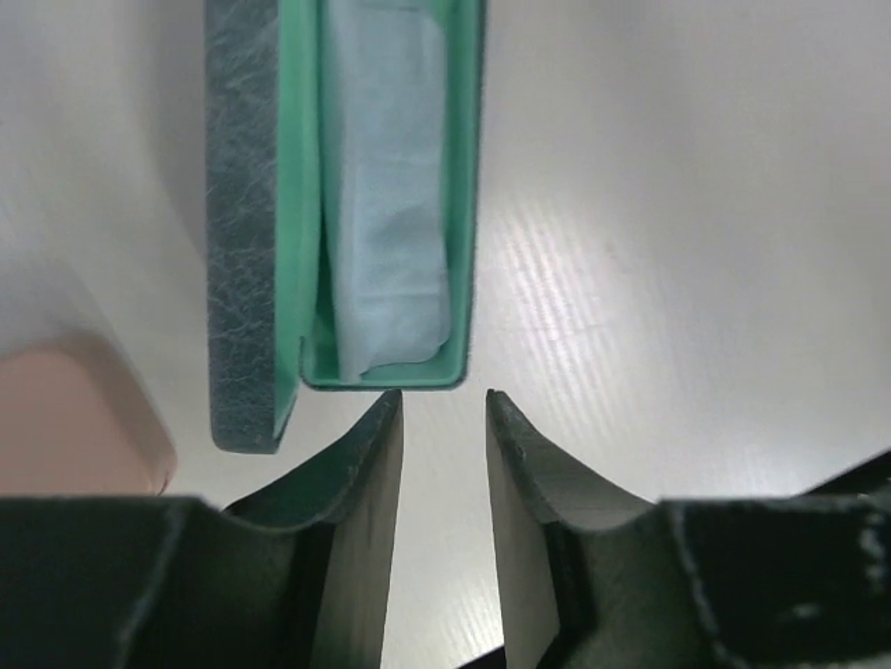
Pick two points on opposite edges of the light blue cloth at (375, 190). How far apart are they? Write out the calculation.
Physical size ≈ 4.7 cm
Edge pixels: (325, 191), (440, 189)
Size in pixels = √((440 - 325)² + (191 - 189)²) = 115 px
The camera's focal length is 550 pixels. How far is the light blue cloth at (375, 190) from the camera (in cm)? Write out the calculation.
Depth = focal length · physical size / size in pixels = 550 · 4.7 / 115 = 22.5 cm
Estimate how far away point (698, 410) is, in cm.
26.8
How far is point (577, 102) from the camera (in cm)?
22.8
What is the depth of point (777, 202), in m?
0.256
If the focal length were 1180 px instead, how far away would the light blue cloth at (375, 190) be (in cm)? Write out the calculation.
Depth = focal length · physical size / size in pixels = 1180 · 4.7 / 115 = 48.2 cm
